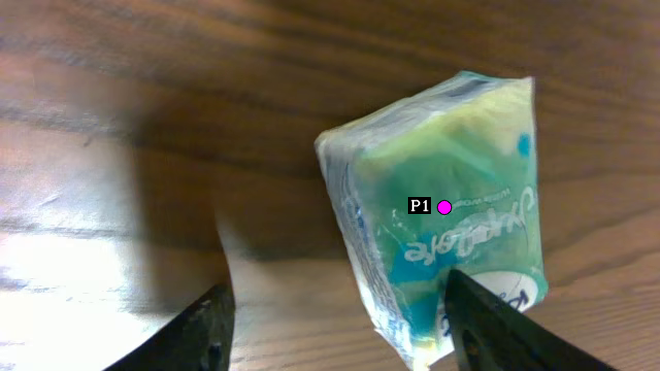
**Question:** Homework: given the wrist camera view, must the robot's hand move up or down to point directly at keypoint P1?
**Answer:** Up.

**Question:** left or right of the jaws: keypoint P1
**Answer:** Right.

